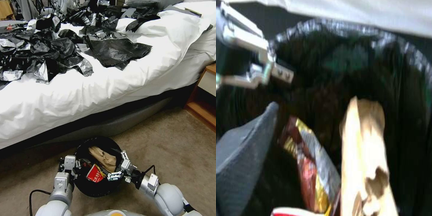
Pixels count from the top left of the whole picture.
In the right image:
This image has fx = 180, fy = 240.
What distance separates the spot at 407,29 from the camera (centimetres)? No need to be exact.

approx. 28 centimetres

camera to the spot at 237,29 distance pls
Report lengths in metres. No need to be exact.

approx. 0.18 metres

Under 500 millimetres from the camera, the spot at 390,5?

yes

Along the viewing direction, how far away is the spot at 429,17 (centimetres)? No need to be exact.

approx. 25 centimetres

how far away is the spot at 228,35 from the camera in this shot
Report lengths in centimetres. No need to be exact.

approx. 17 centimetres

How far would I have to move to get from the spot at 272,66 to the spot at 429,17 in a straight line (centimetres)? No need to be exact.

approx. 22 centimetres

